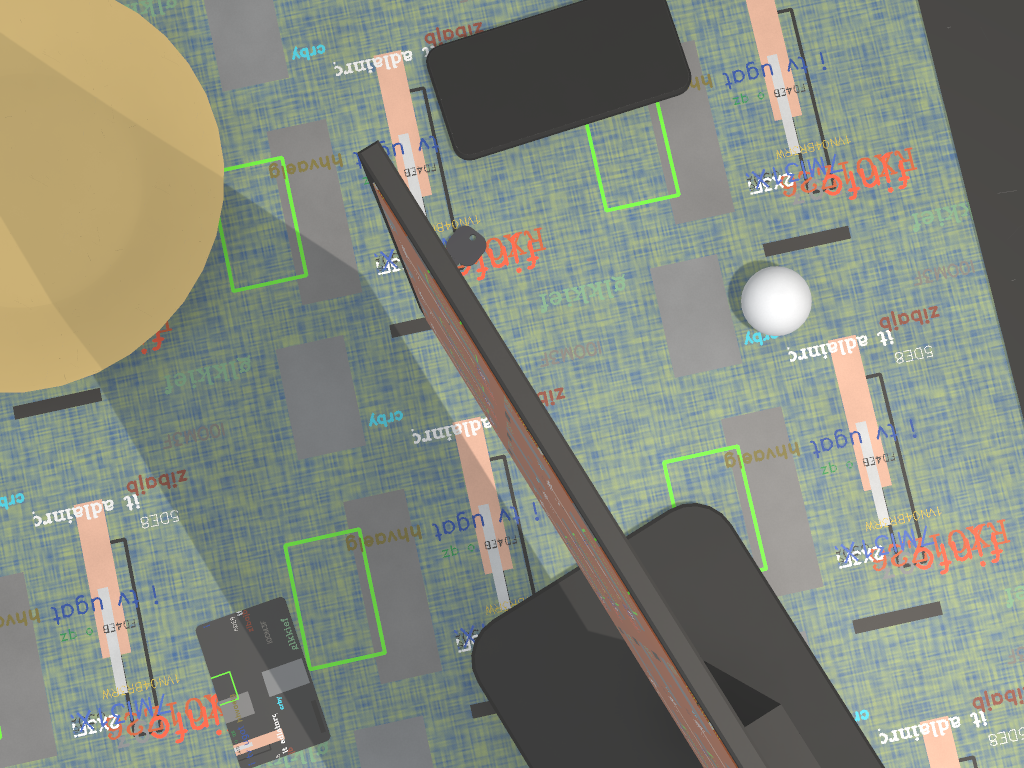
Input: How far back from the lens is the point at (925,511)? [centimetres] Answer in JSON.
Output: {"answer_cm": 94.1}
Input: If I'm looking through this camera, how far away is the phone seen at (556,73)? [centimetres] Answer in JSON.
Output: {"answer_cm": 96.1}
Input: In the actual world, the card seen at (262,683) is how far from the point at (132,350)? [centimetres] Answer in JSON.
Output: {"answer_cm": 20.3}
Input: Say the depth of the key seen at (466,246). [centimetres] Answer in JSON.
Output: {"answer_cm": 95.5}
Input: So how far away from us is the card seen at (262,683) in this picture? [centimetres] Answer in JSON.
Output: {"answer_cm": 93.2}
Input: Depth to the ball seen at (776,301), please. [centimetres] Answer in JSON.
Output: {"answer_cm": 91.5}
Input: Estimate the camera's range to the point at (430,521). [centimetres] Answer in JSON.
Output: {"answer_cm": 94.2}
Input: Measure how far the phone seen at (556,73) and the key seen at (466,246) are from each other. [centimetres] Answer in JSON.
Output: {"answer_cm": 11.5}
